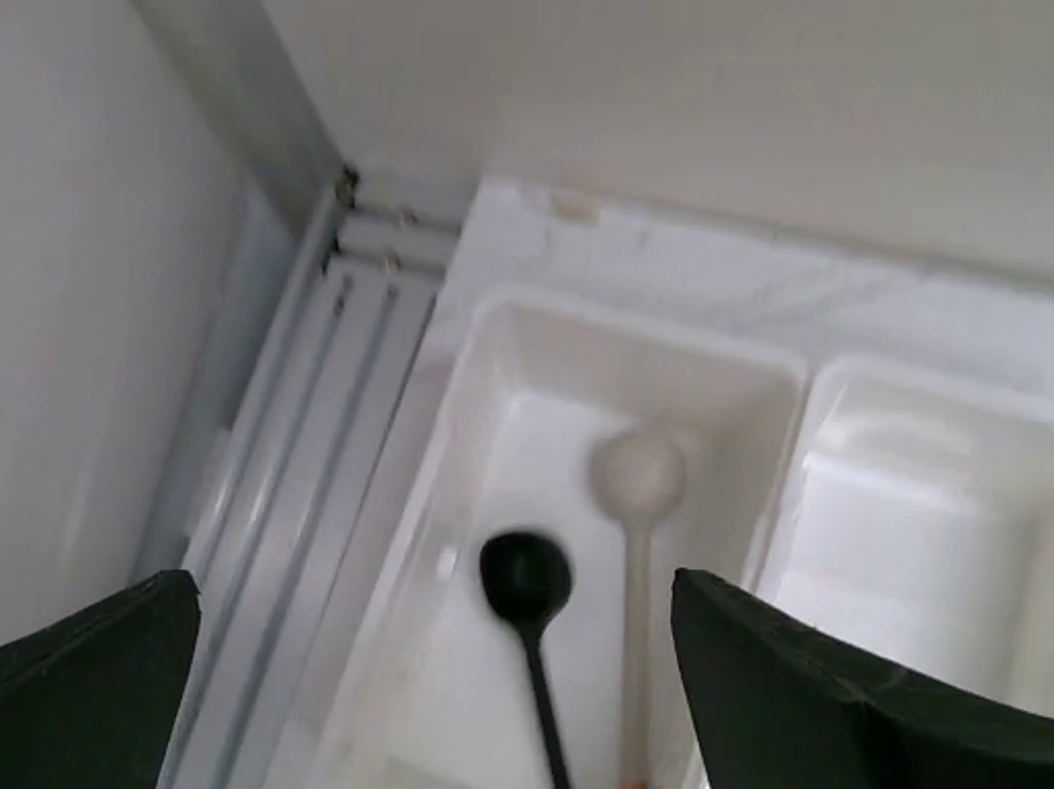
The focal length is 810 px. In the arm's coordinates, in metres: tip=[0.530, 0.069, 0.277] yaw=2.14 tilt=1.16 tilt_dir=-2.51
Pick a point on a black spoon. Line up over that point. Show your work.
Black spoon: at (523, 564)
Going straight down, the gripper lands at: (530, 665)
Error right in the picture: about 0.000 m
Error up in the picture: about 0.046 m
Picture right, in the arm's axes = (cos(yaw), sin(yaw)) = (cos(2.14), sin(2.14)) = (-0.539, 0.842)
Picture up, in the arm's axes = (-sin(yaw), cos(yaw)) = (-0.842, -0.539)
Move = error right * picture right + error up * picture up = 0.000 * (-0.539, 0.842) + 0.046 * (-0.842, -0.539) = (-0.039, -0.025) m
Goal = tip + move = (0.530, 0.069) + (-0.039, -0.025) = (0.491, 0.044) m
Distance to move = sqrt((-0.039)^2 + (-0.025)^2) = 0.046 m
Lined up before the move (within 0.02 m)? 0.046 >= 0.02, so no
